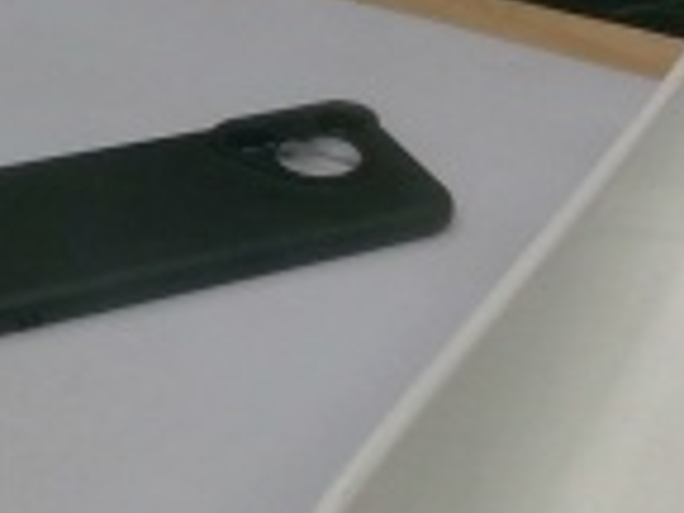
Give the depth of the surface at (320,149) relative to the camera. Approx. 368 mm
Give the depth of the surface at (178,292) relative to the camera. Approx. 302 mm
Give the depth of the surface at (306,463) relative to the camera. Approx. 254 mm
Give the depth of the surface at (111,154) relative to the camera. Approx. 347 mm
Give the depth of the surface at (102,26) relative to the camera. Approx. 458 mm
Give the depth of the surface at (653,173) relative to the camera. Approx. 228 mm
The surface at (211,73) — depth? Approx. 422 mm
